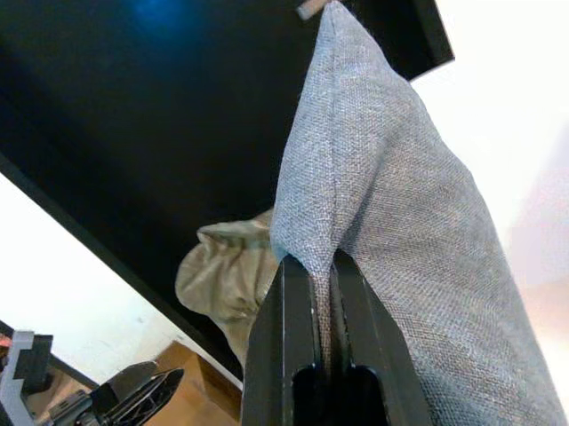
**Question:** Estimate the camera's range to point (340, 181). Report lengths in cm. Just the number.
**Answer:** 10.2

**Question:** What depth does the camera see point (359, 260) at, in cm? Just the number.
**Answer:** 11.2

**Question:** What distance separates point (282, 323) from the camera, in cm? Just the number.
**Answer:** 7.3

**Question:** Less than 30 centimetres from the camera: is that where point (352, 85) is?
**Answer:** yes

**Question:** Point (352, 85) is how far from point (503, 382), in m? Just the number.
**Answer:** 0.098

